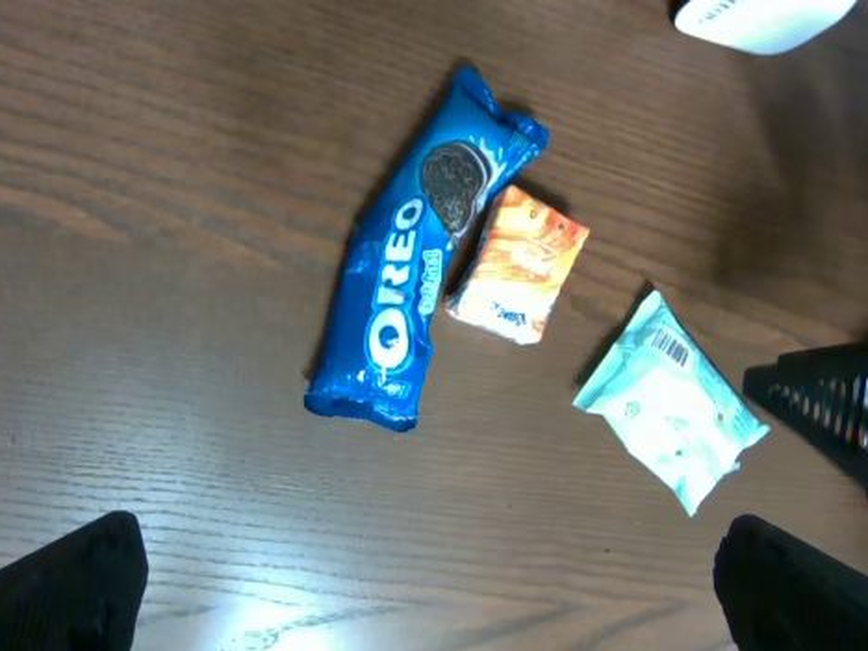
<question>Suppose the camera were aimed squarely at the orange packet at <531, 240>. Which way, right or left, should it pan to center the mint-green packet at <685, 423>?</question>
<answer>Right.</answer>
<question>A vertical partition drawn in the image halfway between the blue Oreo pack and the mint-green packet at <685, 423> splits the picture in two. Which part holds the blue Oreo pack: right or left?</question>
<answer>Left.</answer>
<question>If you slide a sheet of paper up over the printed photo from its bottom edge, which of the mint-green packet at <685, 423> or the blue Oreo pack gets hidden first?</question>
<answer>The mint-green packet.</answer>
